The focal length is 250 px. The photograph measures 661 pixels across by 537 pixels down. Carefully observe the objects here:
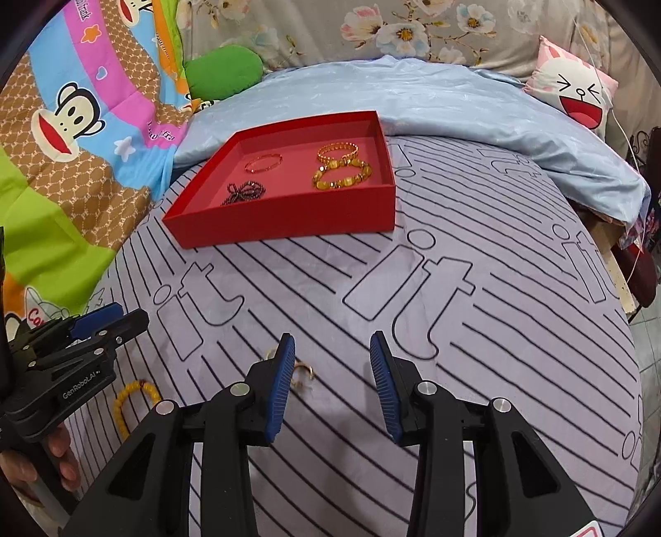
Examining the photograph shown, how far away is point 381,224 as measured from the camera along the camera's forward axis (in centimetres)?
22.2

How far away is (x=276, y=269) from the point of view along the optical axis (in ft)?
0.731

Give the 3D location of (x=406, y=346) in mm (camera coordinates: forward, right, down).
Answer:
(164, 50, 46)

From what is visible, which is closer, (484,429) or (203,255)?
(484,429)

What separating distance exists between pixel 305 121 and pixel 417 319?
0.351m

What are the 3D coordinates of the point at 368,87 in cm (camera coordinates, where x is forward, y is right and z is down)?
(50.0, 9.0, -46.9)

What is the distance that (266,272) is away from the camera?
0.729ft

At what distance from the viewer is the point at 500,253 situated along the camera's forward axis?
0.195 meters

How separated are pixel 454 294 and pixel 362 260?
0.081 metres

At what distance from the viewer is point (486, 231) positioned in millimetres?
213

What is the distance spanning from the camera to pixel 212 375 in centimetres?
17.1

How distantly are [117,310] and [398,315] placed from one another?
23.8 centimetres

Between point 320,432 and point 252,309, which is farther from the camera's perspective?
point 252,309

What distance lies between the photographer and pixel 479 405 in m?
0.071

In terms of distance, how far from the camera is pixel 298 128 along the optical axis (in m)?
0.366

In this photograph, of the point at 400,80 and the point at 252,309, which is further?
the point at 400,80

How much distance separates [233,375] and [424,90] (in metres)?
0.672
